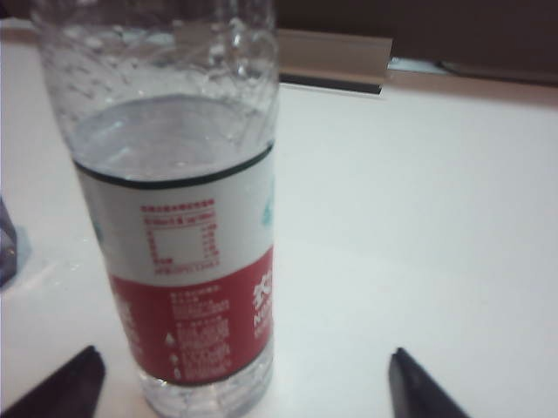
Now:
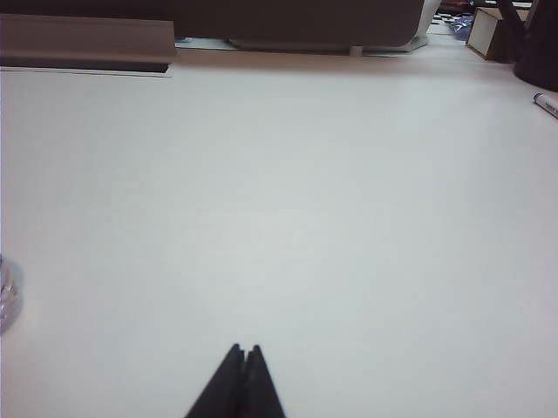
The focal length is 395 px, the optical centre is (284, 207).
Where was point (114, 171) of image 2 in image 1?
[348, 203]
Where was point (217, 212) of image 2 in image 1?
[495, 285]
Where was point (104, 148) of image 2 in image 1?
[331, 174]
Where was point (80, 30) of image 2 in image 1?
[295, 46]
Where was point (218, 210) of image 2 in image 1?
[496, 283]
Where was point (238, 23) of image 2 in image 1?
[466, 46]
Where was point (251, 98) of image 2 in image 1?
[490, 134]
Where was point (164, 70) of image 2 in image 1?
[378, 92]
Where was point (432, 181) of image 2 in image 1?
out of view
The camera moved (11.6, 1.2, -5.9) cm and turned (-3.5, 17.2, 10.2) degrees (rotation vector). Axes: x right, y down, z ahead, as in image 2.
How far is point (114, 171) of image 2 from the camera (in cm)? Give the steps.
Match in image 1: (348, 203)
Lens distortion: small
With the camera's turn undone = (348, 203) rotated by (3.5, -17.2, -10.2) degrees = (225, 178)
Disparity in x = 225 - 114 = 111 px
Pixels from centre = 225 - 284 = -59 px
Depth = (focal length * move right - pixels from centre * move ahead) / disparity = (395 * 11.6 - (-59) * (-5.9)) / 111 = (4582 - 348.1) / 111 = 4233.9 / 111 = 38.1 cm
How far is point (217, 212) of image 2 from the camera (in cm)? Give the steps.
Match in image 1: (495, 285)
Lens distortion: small
With the camera's turn undone = (495, 285) rotated by (3.5, -17.2, -10.2) degrees = (367, 229)
Disparity in x = 367 - 217 = 150 px
Pixels from centre = 367 - 284 = 83 px
Depth = (focal length * move right - pixels from centre * move ahead) / disparity = (395 * 11.6 - 83 * (-5.9)) / 150 = (4582 - (-489.7)) / 150 = 5071.7 / 150 = 33.8 cm
